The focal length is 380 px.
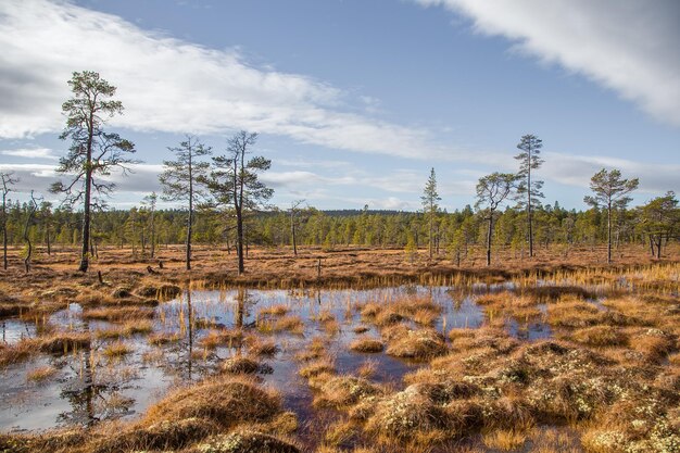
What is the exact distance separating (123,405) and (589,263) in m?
49.7

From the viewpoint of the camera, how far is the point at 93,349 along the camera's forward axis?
1444cm

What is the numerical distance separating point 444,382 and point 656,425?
457cm

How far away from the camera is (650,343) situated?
1478 centimetres

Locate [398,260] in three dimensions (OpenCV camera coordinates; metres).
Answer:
(8.39, 4.86, 55.53)

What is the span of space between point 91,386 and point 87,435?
4107 mm

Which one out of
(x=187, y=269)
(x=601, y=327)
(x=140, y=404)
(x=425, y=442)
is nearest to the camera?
(x=425, y=442)

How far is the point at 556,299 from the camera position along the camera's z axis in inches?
1004

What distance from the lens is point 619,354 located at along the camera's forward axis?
45.2ft

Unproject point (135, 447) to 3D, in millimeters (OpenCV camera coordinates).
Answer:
(-3781, 4071, 7102)

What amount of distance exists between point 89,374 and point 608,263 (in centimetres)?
5127

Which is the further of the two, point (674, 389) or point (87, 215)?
point (87, 215)

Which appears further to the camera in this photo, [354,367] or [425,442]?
[354,367]

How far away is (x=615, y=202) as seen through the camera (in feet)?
165

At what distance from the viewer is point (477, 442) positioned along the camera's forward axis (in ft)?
27.9

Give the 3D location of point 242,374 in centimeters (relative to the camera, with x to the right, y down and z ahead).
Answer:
(-302, 459, 1196)

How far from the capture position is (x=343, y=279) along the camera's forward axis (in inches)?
1305

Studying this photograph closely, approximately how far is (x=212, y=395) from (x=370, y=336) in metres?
8.99

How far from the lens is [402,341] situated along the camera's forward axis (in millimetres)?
15414

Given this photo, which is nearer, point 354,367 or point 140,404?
point 140,404

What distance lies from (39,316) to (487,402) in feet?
69.3

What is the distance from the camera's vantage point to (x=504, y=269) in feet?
127

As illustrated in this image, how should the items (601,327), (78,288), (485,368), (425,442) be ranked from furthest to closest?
(78,288) → (601,327) → (485,368) → (425,442)
